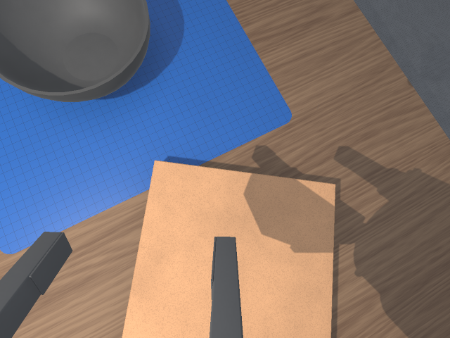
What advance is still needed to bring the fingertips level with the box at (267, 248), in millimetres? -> approx. 102 millimetres
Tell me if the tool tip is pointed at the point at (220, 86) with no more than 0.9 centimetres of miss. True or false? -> false
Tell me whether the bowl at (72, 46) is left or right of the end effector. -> left
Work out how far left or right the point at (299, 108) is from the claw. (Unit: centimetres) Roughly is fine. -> 12 centimetres right
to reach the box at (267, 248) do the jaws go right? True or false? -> true
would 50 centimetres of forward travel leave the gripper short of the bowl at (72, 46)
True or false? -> false
